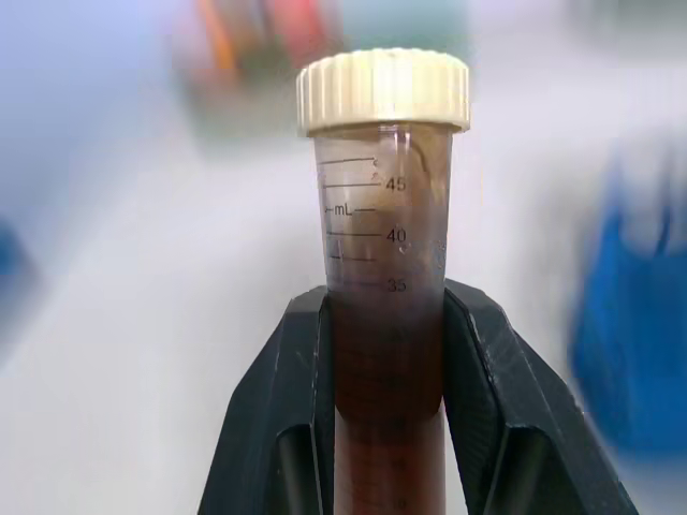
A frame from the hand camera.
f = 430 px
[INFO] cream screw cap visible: true
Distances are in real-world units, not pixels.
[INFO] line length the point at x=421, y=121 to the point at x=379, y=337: 0.04 meters
